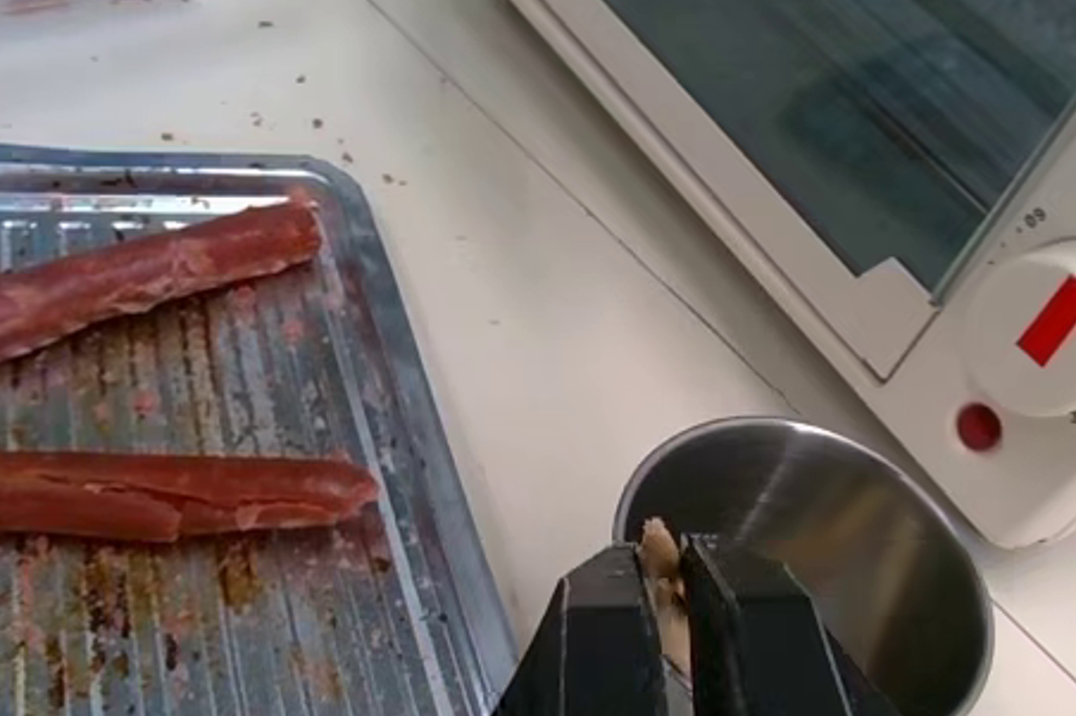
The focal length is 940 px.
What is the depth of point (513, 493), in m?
0.24
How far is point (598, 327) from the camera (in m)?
0.29
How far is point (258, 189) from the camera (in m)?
0.27
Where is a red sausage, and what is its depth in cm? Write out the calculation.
Position in the image: (17, 312)
Endpoints: (114, 246), (136, 312)
Span in pixels = sqrt((136 - 114)^2 + (312 - 246)^2) = 70 px
True span ≈ 1.7 cm
Depth = focal length * true span / span in pixels = 940 * 1.7 / 70 = 22.8 cm
